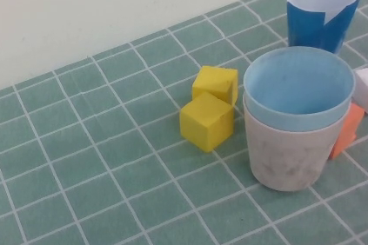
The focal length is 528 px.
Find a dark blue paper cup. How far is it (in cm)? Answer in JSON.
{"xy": [323, 8], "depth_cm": 42.5}
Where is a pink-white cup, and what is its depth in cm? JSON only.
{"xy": [284, 159], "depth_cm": 40.6}
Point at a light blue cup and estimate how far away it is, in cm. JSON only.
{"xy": [298, 83], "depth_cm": 42.6}
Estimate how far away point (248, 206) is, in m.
0.451
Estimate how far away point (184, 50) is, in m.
0.612
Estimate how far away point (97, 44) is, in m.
0.631
